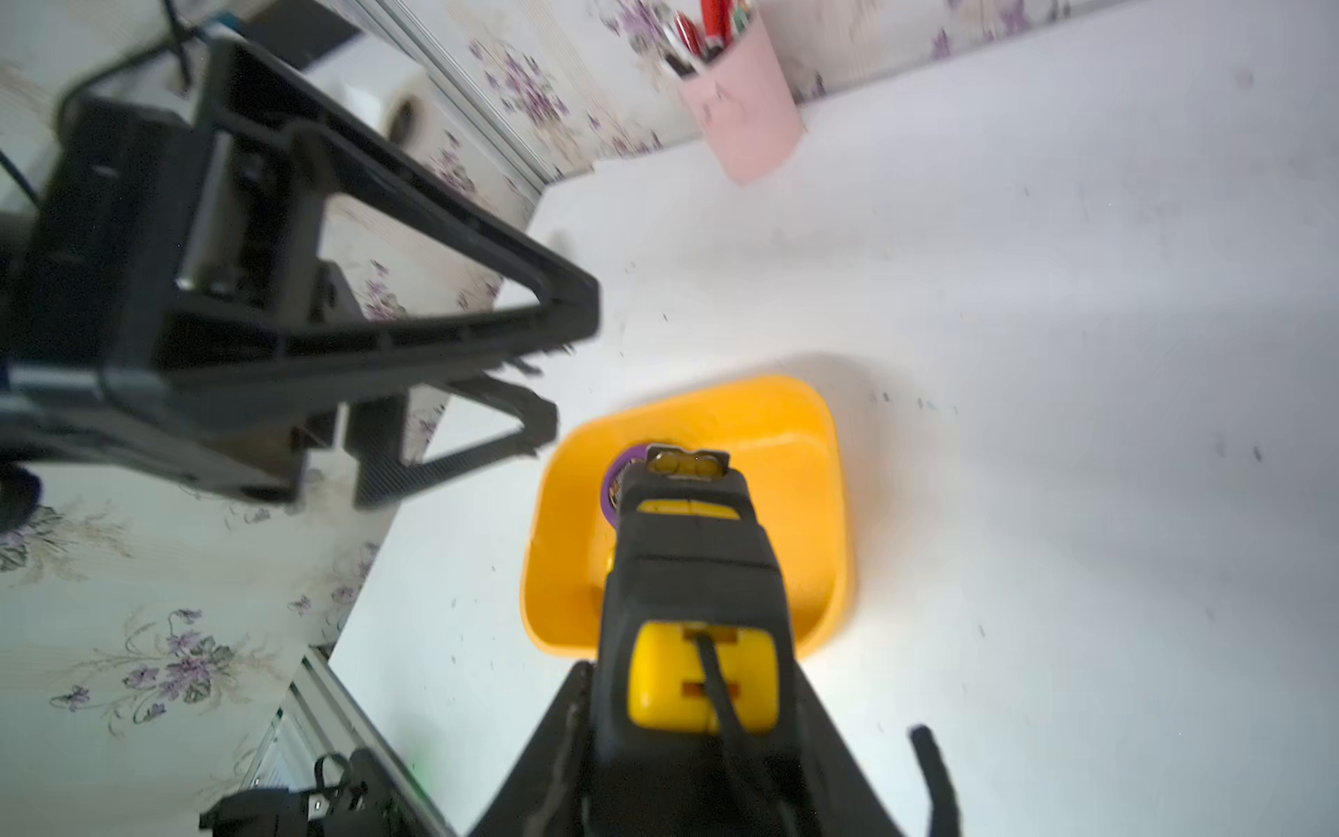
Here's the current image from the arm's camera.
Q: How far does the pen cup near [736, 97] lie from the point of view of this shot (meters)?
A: 0.431
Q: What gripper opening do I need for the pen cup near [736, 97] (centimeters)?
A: 8.9
